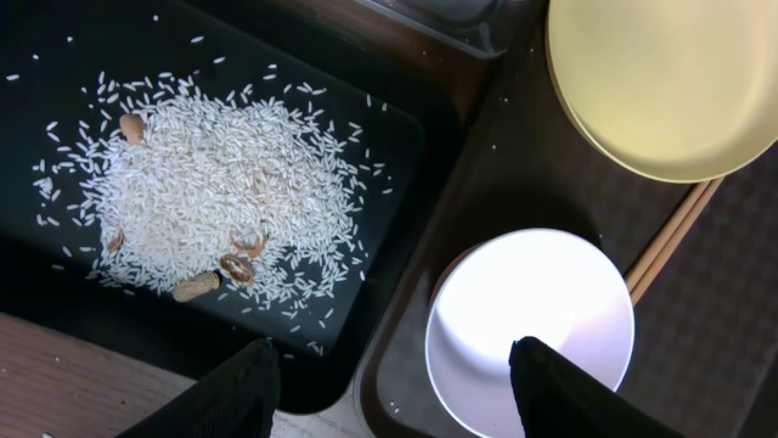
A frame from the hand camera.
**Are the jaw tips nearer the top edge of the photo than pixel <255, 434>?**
Yes.

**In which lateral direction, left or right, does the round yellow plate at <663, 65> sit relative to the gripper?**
Right!

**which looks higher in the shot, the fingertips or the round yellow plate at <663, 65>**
The round yellow plate at <663, 65> is higher in the shot.

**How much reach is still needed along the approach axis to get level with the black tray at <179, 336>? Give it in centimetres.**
9.9cm.

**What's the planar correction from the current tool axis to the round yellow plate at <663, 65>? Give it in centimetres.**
Move 17.9cm right and 5.0cm up.

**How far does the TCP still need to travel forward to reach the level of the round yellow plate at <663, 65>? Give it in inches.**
8.1in or so.

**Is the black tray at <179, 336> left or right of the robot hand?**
It's left for the black tray at <179, 336>.

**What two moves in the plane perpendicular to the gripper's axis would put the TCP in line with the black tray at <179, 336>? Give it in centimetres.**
Shift 11.9cm left and 8.4cm down.

